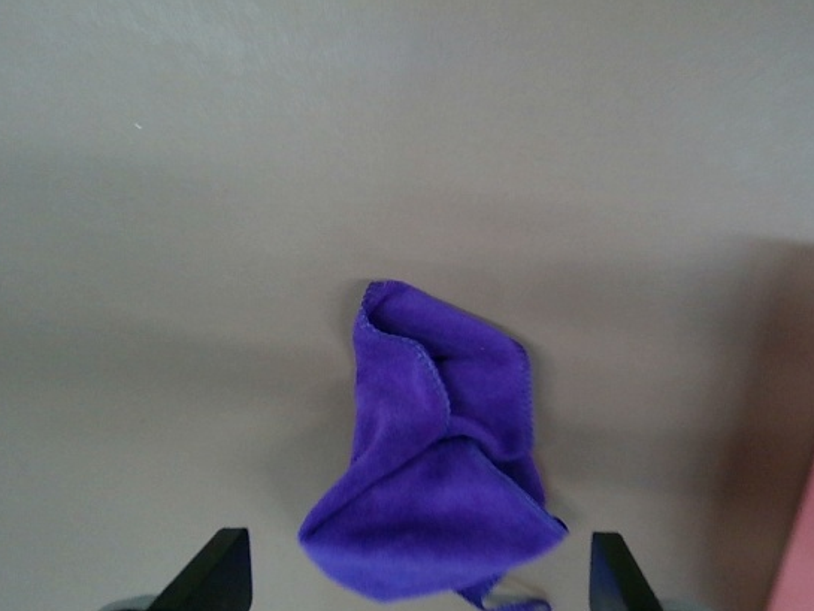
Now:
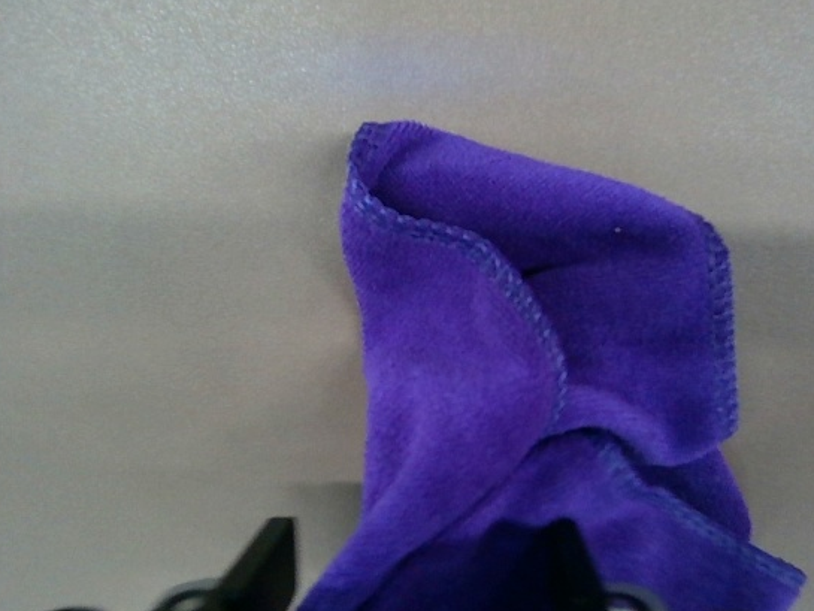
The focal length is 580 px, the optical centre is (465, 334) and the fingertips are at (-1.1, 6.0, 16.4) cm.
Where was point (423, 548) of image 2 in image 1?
[377, 482]
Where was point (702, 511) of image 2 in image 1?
[519, 484]
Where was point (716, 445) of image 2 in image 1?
[524, 453]
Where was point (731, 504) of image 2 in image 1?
[532, 484]
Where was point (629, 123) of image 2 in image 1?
[501, 290]
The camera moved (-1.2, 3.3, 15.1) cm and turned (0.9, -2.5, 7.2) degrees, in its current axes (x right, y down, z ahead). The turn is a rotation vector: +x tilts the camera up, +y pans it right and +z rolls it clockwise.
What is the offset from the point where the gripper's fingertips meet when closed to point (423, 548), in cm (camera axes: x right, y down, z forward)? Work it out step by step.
In image 1: (377, 482)
Lens distortion: small
With the camera's turn undone = (377, 482) rotated by (-0.9, 2.5, -7.2) degrees = (422, 499)
Parallax in y = 499 - 548 = -49 px
Pixels from centre = 499 - 334 = 165 px
Depth = (focal length * move down - pixels from centre * move ahead) / parallax = (580 * 3.3 - 165 * 15.1) / (-49) = (1914 - 2491.5) / (-49) = -577.5 / (-49) = 11.8 cm
Right of the camera = (x - centre x) * depth / focal length = (423 - 465) * 11.8 / 580 = -0.9 cm
Down from the camera = (y - centre y) * depth / focal length = (548 - 334) * 11.8 / 580 = 4.4 cm
From the fingertips = (right, down, depth) - fingertips = (-0.9, 4.4, 11.8) - (-1.1, 6.0, 16.4) = (0.2, -1.6, -4.6) cm
Would the fingertips close on that exact spot? no
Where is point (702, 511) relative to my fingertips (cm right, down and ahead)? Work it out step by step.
In image 1: (519, 484)
Lens distortion: small
With the camera's turn undone = (519, 484) rotated by (-0.9, 2.5, -7.2) degrees = (564, 485)
Parallax in x = 564 - 702 = -138 px
Pixels from centre = 564 - 465 = 99 px
Depth = (focal length * move right - pixels from centre * move ahead) / parallax = (580 * (-1.2) - 99 * 15.1) / (-138) = (-696 - 1494.9) / (-138) = -2190.9 / (-138) = 15.9 cm
Right of the camera = (x - centre x) * depth / focal length = (702 - 465) * 15.9 / 580 = 6.5 cm
Down from the camera = (y - centre y) * depth / focal length = (511 - 334) * 15.9 / 580 = 4.9 cm
From the fingertips = (right, down, depth) - fingertips = (6.5, 4.9, 15.9) - (-1.1, 6.0, 16.4) = (7.6, -1.1, -0.5) cm
Would the fingertips close on that exact spot? no
